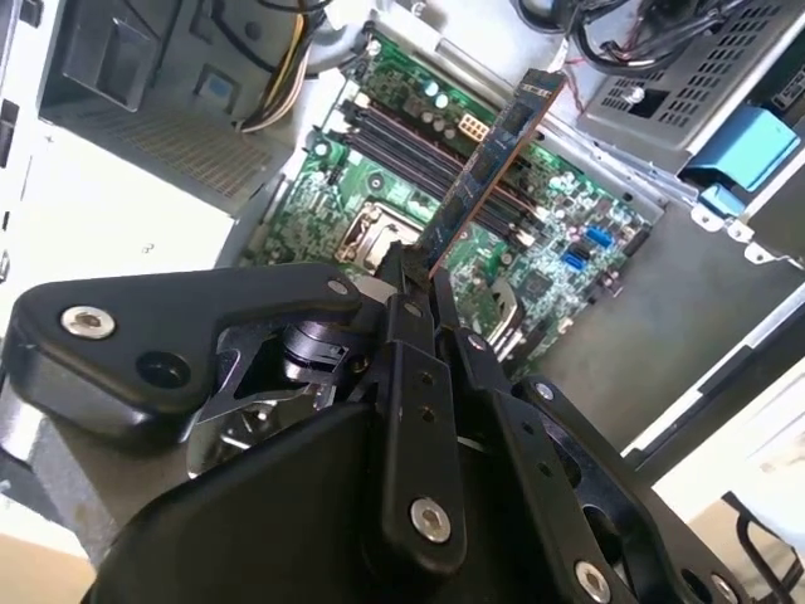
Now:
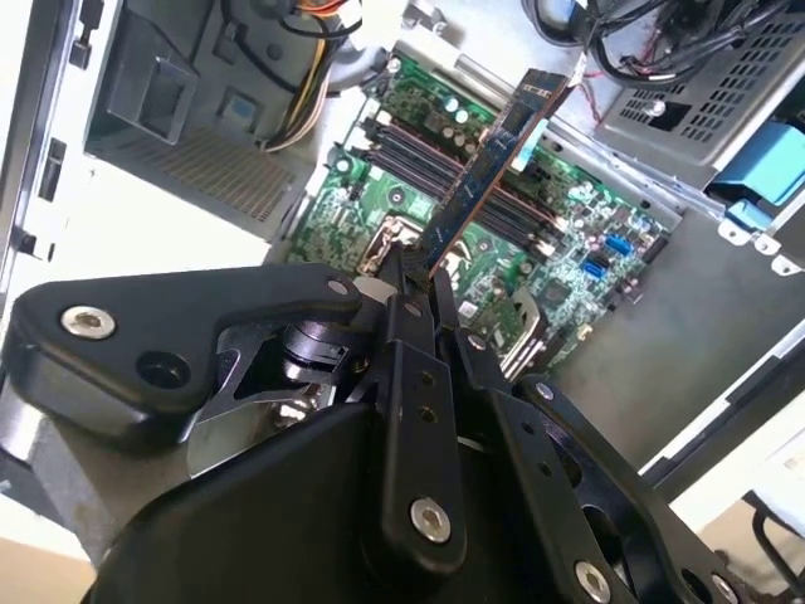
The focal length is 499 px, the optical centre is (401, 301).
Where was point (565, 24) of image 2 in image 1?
[548, 10]
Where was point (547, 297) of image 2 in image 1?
[528, 289]
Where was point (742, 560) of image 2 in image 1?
[727, 564]
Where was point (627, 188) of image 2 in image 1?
[609, 179]
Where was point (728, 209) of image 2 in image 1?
[701, 193]
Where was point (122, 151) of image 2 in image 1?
[83, 120]
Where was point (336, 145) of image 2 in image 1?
[315, 128]
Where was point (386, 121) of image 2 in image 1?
[364, 104]
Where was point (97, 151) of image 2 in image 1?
[54, 117]
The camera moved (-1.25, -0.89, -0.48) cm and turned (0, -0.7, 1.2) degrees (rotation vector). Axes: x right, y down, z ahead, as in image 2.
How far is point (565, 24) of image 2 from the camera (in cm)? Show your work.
Same point in image 1: (548, 10)
Lens distortion: small
With the camera's turn undone = (548, 10) rotated by (0, 0.7, -1.2) degrees = (548, 6)
Parallax in y = 6 - 24 = -18 px
Pixels from centre = 6 - 301 = -295 px
Depth = (focal length · move down - pixels from centre · move ahead) / parallax = (499 · (-0.89) - (-295) · (-0.48)) / (-18) = (-444.11 - 141.6) / (-18) = -585.71 / (-18) = 32.5 cm
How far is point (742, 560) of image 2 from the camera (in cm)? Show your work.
Same point in image 1: (727, 564)
Lens distortion: small
With the camera's turn undone = (727, 564) rotated by (0, 0.7, -1.2) degrees = (741, 559)
Parallax in x = 741 - 742 = -1 px, too small to triangulate
Depth by eye ≈ 173.6 cm
